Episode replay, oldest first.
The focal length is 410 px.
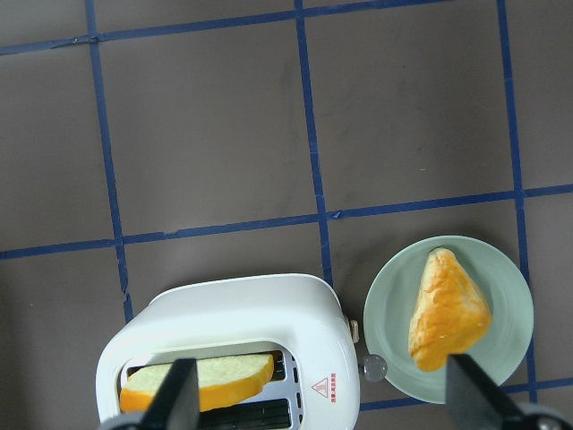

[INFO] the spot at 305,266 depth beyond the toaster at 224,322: 0.154 m
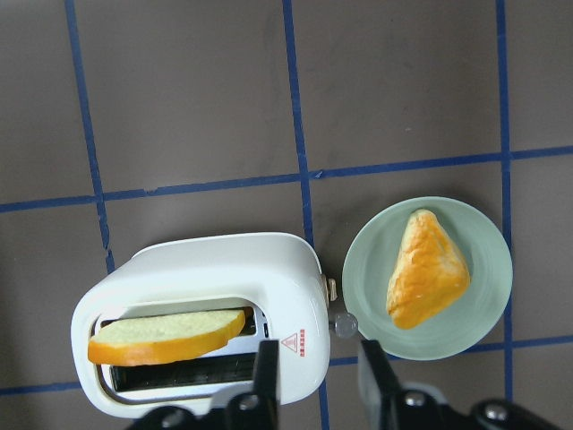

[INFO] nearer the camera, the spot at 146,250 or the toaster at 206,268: the toaster at 206,268
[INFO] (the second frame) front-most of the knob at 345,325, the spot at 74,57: the knob at 345,325
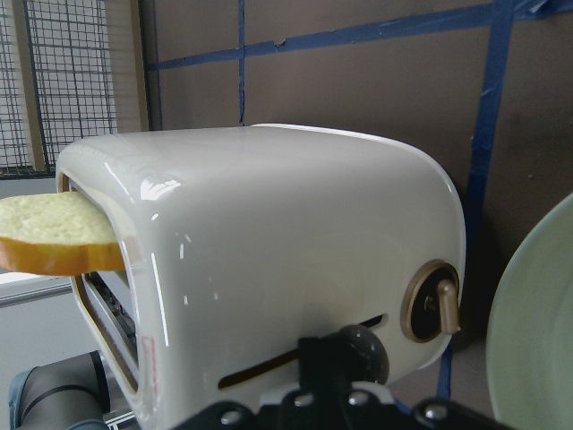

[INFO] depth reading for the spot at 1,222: 0.174 m
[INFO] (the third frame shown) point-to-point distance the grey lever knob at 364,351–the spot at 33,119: 0.563 m
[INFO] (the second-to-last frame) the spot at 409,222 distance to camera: 0.484 m
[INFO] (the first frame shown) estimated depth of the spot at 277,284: 0.451 m
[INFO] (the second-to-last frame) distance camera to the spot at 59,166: 0.490 m
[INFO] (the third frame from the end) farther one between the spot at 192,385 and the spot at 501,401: the spot at 192,385
